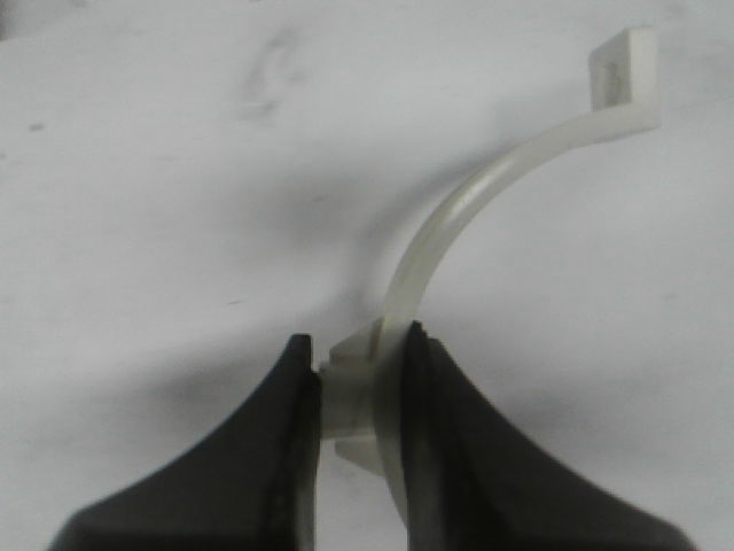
Along the optical axis, the spot at (266, 162) lies beyond the spot at (551, 147) by 1.7 inches.
Along the camera's viewing axis, the spot at (514, 253) is 7.2 inches out.
Measured from the camera, the spot at (491, 115) is 7.2 inches away.
Seen from the camera, the spot at (161, 260) lies at a depth of 6.7 inches.
Looking through the camera, the spot at (290, 362) is about 4.4 inches away.
From where the picture was taken, the spot at (288, 145) is about 6.9 inches away.
Measured point to point, the spot at (161, 260) and the spot at (290, 362) are 3.1 inches apart.
